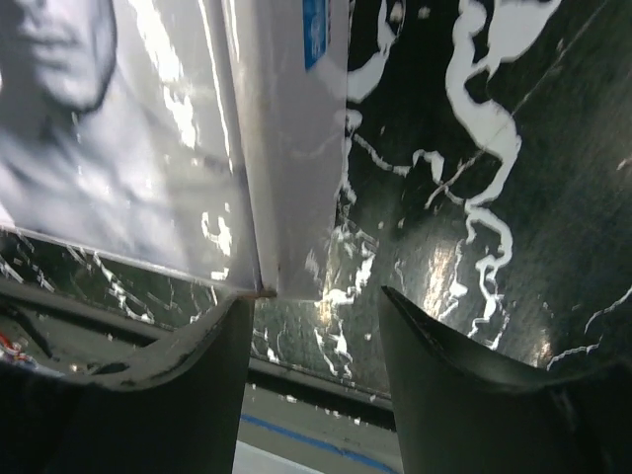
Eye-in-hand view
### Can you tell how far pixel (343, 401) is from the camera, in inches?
10.3 in

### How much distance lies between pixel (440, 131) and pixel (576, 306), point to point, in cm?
8.8 cm

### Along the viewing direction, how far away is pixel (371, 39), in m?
0.111 m

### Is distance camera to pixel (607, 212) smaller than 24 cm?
yep

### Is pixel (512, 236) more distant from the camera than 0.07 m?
yep

